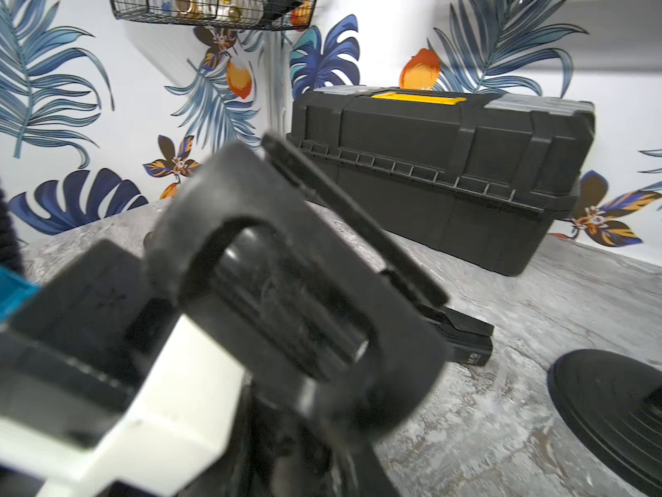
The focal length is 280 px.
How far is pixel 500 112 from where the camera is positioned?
35.0cm

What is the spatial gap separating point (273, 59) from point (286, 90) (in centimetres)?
7.9

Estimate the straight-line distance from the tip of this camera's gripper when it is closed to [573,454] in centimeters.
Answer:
25.6

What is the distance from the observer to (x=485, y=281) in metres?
0.402

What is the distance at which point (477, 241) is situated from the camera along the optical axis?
408 mm

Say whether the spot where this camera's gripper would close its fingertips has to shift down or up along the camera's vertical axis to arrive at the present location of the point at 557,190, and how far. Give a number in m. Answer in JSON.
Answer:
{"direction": "up", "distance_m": 0.108}

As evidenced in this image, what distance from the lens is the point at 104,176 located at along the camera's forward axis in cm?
49.5

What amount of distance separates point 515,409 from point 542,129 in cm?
26.3

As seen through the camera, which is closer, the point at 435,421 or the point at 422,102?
the point at 435,421

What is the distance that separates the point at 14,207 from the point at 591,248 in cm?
96.1

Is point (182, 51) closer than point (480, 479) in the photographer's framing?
No

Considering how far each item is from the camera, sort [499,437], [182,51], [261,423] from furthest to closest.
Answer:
1. [182,51]
2. [499,437]
3. [261,423]

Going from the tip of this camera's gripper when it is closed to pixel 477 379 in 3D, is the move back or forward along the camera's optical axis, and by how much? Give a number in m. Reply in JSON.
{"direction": "forward", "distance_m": 0.183}

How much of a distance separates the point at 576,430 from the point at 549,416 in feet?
0.051

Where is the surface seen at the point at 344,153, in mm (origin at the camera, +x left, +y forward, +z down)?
(-19, 461, -147)

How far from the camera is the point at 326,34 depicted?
63.4cm

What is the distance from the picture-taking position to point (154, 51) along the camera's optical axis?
0.495 metres

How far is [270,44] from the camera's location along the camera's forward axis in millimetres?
698

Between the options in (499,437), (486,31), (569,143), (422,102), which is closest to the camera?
(499,437)

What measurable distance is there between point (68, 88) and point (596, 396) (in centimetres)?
76.7

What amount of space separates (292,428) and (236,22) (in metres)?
0.639

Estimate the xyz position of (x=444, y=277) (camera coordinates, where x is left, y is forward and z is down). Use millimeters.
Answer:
(-148, 398, 35)

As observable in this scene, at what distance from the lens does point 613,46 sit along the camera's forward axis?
0.422 metres

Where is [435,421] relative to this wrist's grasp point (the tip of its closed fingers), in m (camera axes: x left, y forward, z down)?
(-0.095, 0.146, 0.082)

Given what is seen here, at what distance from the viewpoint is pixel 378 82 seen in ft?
2.007

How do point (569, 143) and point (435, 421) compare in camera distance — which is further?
point (569, 143)

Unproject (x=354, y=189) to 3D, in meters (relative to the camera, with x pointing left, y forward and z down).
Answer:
(-0.036, 0.486, -0.095)
